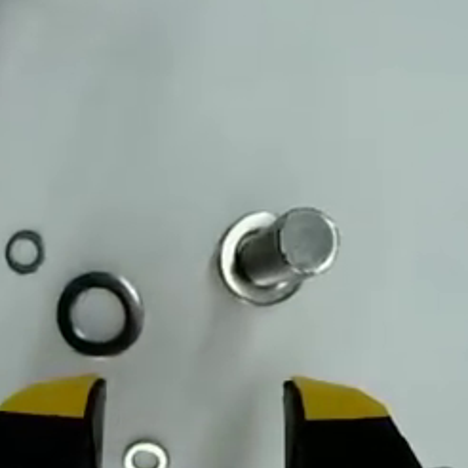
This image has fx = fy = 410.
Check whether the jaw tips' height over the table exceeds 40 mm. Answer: no
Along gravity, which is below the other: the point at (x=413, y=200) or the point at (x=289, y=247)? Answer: It's the point at (x=413, y=200).
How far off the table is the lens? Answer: It's 166 mm up.
